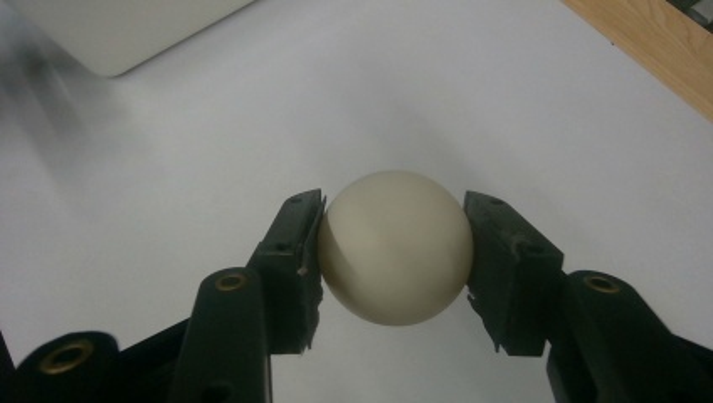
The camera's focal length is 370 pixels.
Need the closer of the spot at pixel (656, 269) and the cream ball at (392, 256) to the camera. cream ball at (392, 256)
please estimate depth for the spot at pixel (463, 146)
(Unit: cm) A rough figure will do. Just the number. 28
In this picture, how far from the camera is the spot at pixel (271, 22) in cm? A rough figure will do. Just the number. 32
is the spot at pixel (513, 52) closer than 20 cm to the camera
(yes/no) no
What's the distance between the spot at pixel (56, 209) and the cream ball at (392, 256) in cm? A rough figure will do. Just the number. 30
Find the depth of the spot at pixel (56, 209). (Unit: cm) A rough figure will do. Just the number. 27
